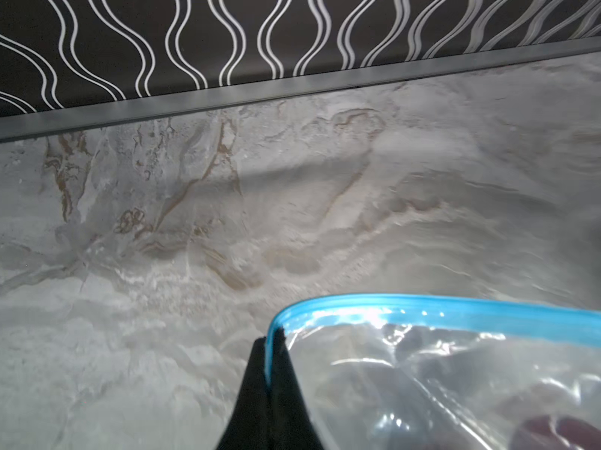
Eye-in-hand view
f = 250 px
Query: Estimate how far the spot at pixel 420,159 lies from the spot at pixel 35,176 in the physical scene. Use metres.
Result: 0.339 meters.
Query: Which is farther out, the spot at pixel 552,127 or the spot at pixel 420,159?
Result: The spot at pixel 552,127.
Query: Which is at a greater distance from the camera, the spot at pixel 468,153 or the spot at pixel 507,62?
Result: The spot at pixel 507,62.
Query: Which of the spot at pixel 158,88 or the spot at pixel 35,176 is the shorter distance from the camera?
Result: The spot at pixel 35,176.
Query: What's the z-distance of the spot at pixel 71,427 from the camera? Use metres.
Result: 0.156 meters.
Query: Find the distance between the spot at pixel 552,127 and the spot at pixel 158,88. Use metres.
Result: 0.414 meters.
